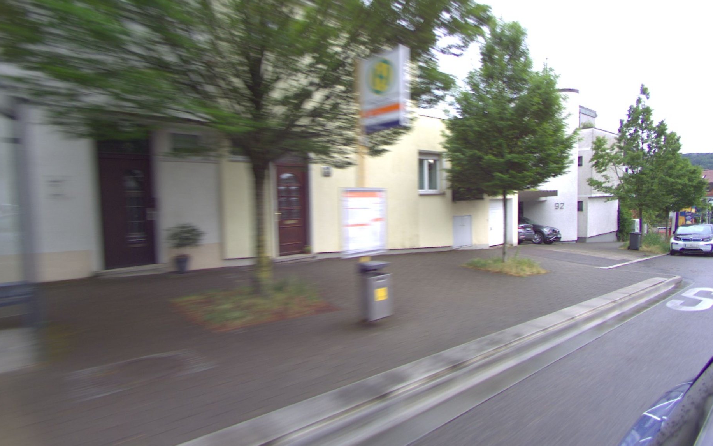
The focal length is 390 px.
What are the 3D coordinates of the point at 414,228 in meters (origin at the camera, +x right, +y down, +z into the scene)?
(2.02, 0.19, 13.50)

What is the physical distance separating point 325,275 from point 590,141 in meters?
23.3

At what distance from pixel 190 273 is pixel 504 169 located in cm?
849

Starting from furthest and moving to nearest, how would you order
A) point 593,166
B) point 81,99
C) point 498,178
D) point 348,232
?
point 593,166
point 498,178
point 348,232
point 81,99

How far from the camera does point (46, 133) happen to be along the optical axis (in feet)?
22.0

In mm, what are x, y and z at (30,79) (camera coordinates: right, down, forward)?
(-2711, -1147, 3137)

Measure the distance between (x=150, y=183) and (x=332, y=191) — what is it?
4.77 m

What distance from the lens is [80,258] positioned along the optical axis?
7.13m

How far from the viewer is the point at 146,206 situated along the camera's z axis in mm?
7877

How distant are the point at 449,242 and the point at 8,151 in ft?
42.1

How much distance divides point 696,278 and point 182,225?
1355cm

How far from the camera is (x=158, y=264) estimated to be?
7862 mm

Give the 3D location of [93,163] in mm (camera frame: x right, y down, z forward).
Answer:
(-4939, -1083, 7102)

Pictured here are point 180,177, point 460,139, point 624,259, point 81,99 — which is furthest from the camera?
point 624,259

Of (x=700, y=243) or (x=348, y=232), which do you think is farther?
(x=700, y=243)

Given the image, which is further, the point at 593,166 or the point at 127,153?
the point at 593,166

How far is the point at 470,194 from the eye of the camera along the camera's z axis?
14254 mm

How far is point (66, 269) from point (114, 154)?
225 cm

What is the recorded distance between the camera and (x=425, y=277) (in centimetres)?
908

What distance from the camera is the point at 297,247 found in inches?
410

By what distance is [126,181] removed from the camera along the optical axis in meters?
7.61

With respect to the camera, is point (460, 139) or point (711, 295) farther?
point (460, 139)

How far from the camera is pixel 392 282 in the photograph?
26.5 ft
